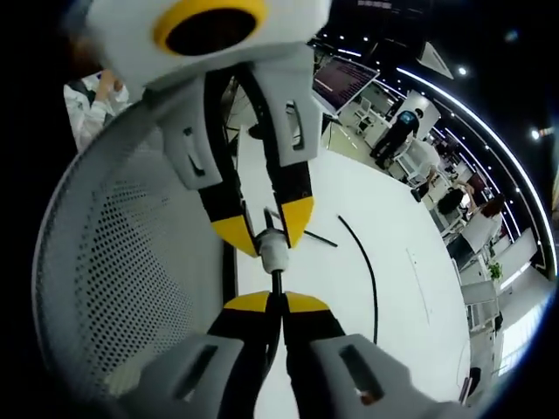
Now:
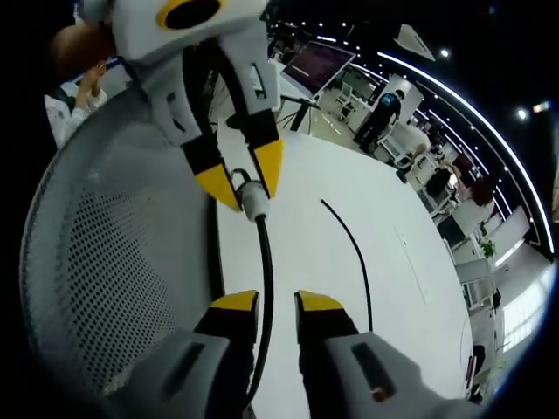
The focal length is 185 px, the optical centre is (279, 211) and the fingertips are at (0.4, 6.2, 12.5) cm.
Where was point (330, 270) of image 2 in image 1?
[342, 285]
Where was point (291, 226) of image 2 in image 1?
[307, 240]
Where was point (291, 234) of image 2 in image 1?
[307, 248]
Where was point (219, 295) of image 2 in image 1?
[233, 295]
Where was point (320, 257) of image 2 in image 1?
[333, 272]
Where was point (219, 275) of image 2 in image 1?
[233, 276]
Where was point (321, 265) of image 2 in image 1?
[334, 280]
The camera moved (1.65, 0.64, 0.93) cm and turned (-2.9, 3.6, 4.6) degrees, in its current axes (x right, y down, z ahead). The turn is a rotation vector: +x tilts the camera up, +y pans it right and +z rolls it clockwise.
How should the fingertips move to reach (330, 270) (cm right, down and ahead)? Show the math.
Match in image 1: (342, 285)
Lens distortion: small
Without the rotation = (342, 285) rotated by (2.9, -3.6, -4.6) degrees = (333, 268)
Disparity in x = 333 - 330 = 3 px, too small to triangulate
Depth ≈ 35.1 cm
Right of the camera ≈ 10.5 cm
Down from the camera ≈ 12.0 cm
From the fingertips = (right, down, depth) - fingertips = (10.5, 12.0, 35.1) - (0.4, 6.2, 12.5) = (10.1, 5.8, 22.6) cm
Between the fingers? no
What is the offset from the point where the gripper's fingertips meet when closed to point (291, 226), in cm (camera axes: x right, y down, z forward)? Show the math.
Match in image 1: (307, 240)
Lens distortion: small
Without the rotation = (307, 240) rotated by (2.9, -3.6, -4.6) degrees = (297, 228)
Disparity in x = 297 - 291 = 6 px, too small to triangulate
Depth ≈ 38.1 cm
Right of the camera = (x - centre x) · depth / focal length = (291 - 279) · 38.1 / 185 = 2.5 cm
Down from the camera = (y - centre y) · depth / focal length = (226 - 211) · 38.1 / 185 = 3.1 cm
From the fingertips = (right, down, depth) - fingertips = (2.5, 3.1, 38.1) - (0.4, 6.2, 12.5) = (2.1, -3.1, 25.6) cm
Between the fingers? no
